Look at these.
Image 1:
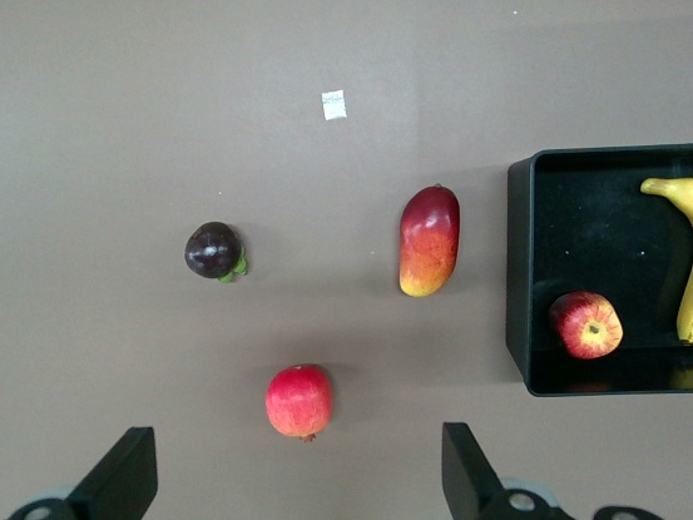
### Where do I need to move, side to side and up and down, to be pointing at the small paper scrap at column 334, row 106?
Right: 12 millimetres, then up: 191 millimetres

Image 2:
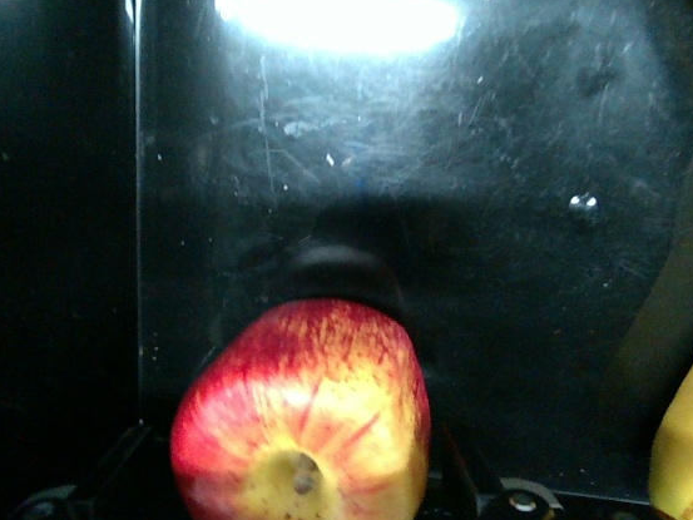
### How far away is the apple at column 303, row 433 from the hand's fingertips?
54 millimetres

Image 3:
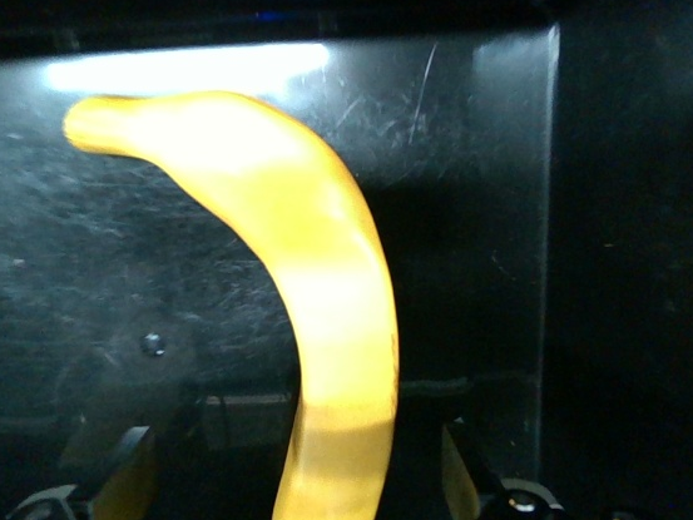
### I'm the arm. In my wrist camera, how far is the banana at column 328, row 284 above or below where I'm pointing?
Up: 54 millimetres

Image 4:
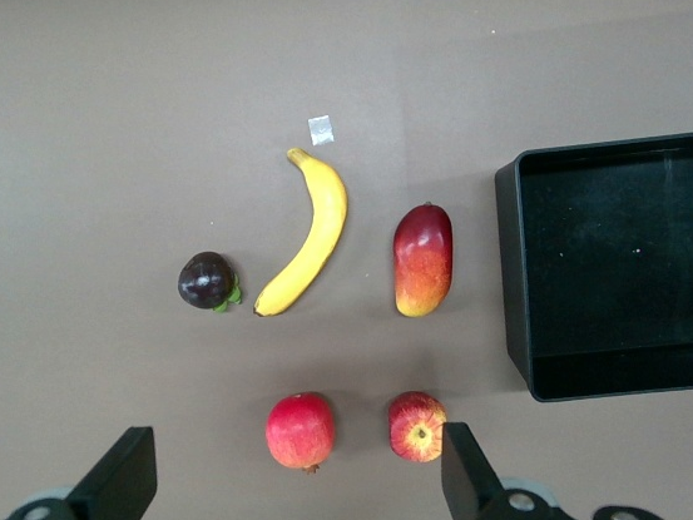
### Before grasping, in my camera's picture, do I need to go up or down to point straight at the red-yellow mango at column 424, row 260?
Up

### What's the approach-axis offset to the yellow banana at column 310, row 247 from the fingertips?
370 millimetres

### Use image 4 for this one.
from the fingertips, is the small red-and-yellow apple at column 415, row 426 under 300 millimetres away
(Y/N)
N

